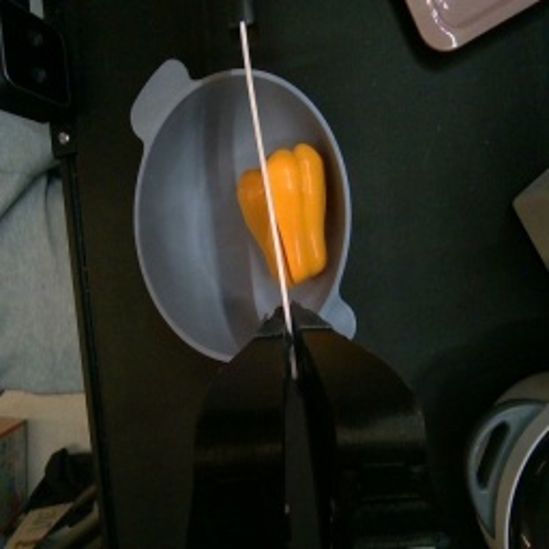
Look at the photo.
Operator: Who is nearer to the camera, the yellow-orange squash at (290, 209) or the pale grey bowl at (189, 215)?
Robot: yellow-orange squash
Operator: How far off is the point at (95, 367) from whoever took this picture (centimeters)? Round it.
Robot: 25
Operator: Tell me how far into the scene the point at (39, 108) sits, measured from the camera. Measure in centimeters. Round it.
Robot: 21
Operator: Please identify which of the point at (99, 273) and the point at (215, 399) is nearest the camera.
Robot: point at (215, 399)
